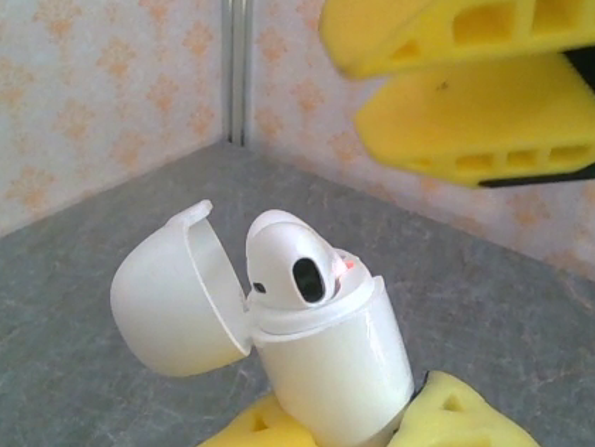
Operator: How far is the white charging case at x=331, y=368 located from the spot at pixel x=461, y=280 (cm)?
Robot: Approximately 59.3cm
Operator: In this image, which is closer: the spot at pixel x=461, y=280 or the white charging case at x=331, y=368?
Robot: The white charging case at x=331, y=368
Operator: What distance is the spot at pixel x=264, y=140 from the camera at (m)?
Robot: Approximately 0.934m
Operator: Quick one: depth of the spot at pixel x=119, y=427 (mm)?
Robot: Approximately 446mm
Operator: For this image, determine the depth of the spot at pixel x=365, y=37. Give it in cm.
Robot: Approximately 9.6cm
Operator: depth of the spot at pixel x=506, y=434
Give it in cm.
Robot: Approximately 6.8cm
